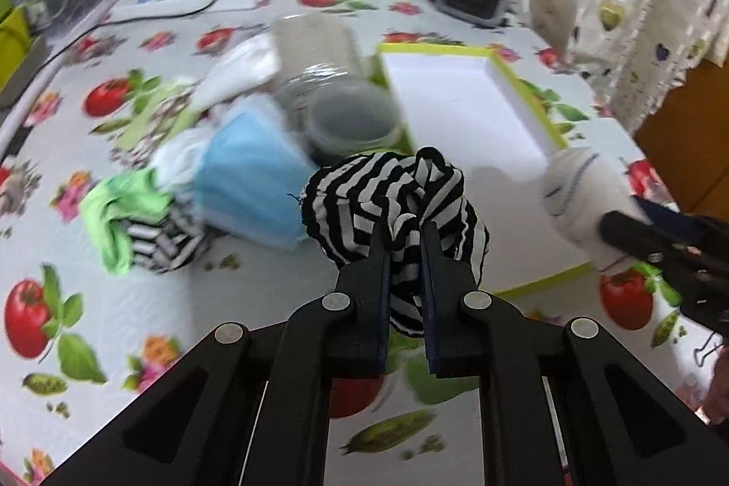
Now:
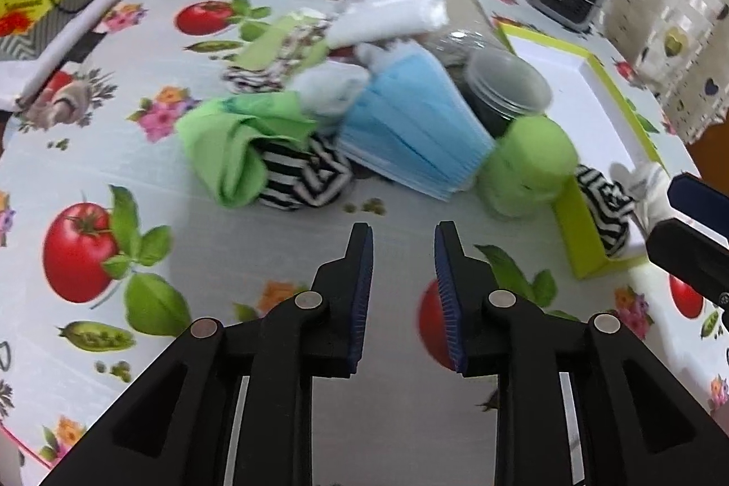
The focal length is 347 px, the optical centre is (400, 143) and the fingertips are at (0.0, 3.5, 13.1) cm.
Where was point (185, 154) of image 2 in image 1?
[88, 232]
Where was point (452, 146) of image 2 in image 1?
[279, 198]
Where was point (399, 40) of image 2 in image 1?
[242, 96]
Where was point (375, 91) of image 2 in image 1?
[208, 156]
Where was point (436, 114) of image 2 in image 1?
[261, 167]
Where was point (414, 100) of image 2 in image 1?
[241, 158]
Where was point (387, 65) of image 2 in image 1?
[222, 127]
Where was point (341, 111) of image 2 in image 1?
[189, 179]
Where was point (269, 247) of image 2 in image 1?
[148, 306]
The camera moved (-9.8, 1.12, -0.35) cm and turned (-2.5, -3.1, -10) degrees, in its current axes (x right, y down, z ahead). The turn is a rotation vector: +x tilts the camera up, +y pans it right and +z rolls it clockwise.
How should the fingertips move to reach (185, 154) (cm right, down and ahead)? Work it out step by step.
In image 1: (88, 232)
Lens distortion: too large to triangulate
Depth by eye: about 20.1 cm
Right of the camera: about -14.4 cm
Down from the camera: about 0.8 cm
Offset = (right, down, depth) - fingertips = (-14.4, 0.8, 20.1) - (0.0, 3.5, 13.1) = (-14.4, -2.7, 7.0) cm
If I closed now, would that point be between the fingertips? no
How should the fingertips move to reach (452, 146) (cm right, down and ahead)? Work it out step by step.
In image 1: (279, 198)
Lens distortion: small
With the camera's turn undone = (279, 198) rotated by (2.5, 3.1, 10) degrees = (294, 162)
Disparity in x = 294 - 452 = -158 px
Pixels from centre = 294 - 400 = -106 px
Depth = (focal length * move right - pixels from centre * move ahead) / disparity = (347 * (-9.8) - (-106) * (-0.35)) / (-158) = (-3400.6 - 37.1) / (-158) = -3437.7 / (-158) = 21.8 cm
Right of the camera = (x - centre x) * depth / focal length = (452 - 400) * 21.8 / 347 = 3.3 cm
Down from the camera = (y - centre y) * depth / focal length = (146 - 143) * 21.8 / 347 = 0.2 cm
Offset = (right, down, depth) - fingertips = (3.3, 0.2, 21.8) - (0.0, 3.5, 13.1) = (3.3, -3.3, 8.7) cm
If I closed now, would that point be between the fingertips? no
